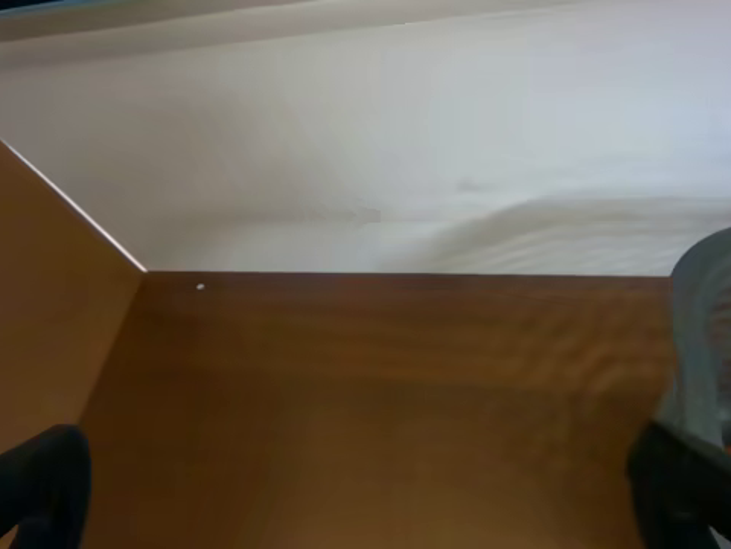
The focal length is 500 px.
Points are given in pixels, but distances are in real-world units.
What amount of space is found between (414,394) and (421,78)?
1.165ft

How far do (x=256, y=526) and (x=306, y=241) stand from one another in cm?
34.4

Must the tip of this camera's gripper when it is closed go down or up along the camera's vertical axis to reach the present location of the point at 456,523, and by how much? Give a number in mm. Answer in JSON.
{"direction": "down", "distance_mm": 224}

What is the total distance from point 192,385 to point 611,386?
1.721 feet

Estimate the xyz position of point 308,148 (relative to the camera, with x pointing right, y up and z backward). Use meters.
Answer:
(-0.058, 0.130, -0.513)

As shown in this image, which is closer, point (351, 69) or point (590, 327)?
point (351, 69)

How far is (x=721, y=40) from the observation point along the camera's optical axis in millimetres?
348

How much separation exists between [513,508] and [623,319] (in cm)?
25.6

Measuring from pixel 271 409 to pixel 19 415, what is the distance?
0.993 ft

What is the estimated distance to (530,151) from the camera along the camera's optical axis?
465 millimetres

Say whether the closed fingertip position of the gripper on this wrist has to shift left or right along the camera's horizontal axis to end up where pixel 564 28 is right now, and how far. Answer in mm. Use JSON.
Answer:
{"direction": "right", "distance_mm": 147}

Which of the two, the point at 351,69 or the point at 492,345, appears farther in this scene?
the point at 492,345

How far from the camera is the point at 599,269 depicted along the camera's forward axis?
0.604m

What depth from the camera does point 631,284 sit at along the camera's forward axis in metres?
0.601

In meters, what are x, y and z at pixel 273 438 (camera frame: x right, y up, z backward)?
(-0.111, -0.199, -0.603)

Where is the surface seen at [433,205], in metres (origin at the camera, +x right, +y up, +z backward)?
(0.076, 0.078, -0.553)

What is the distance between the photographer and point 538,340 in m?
0.591

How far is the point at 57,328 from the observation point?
2.159ft

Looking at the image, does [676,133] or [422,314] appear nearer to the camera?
[676,133]

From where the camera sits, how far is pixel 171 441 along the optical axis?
633mm

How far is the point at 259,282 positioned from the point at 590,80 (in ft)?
1.684

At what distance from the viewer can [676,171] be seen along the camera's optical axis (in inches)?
17.86

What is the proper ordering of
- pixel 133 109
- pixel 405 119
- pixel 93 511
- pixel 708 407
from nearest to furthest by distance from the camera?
pixel 93 511 < pixel 708 407 < pixel 405 119 < pixel 133 109

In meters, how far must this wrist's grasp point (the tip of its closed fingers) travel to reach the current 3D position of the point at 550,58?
0.383

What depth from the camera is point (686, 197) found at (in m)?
0.480

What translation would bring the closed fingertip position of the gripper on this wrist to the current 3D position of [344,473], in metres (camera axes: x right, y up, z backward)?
(-0.025, -0.192, -0.466)

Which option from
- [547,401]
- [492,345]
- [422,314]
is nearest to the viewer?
[547,401]
